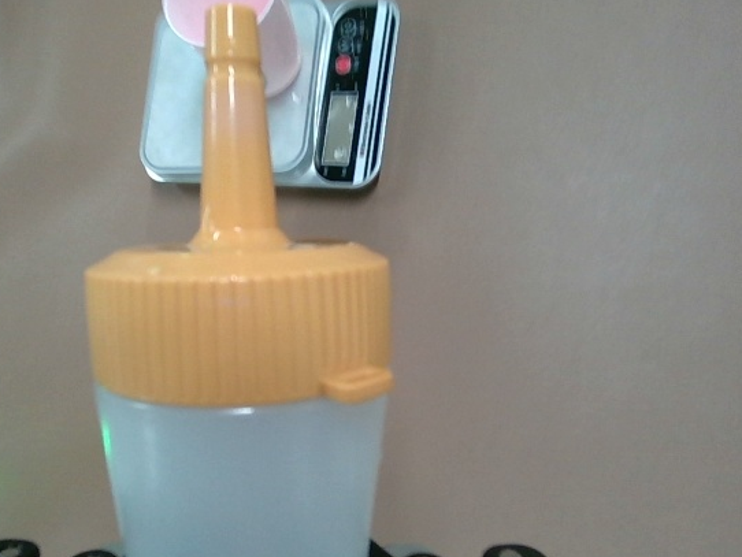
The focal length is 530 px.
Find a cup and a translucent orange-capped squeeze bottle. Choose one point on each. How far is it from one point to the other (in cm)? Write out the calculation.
Cup: at (285, 54), depth ≈ 36.5 cm
Translucent orange-capped squeeze bottle: at (240, 340), depth ≈ 8.0 cm
Gap in the image plane ≈ 18.9 cm
Depth gap = 36.5 - 8.0 = 28.5 cm
Straight-line distance = sqrt(gap in the image plane^2 + depth gap^2) = sqrt(18.9^2 + 28.5^2) = 34.2 cm
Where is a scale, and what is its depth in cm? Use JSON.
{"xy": [327, 121], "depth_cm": 40.1}
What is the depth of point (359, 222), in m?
0.41
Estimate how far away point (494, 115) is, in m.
0.38
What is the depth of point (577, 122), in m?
0.37
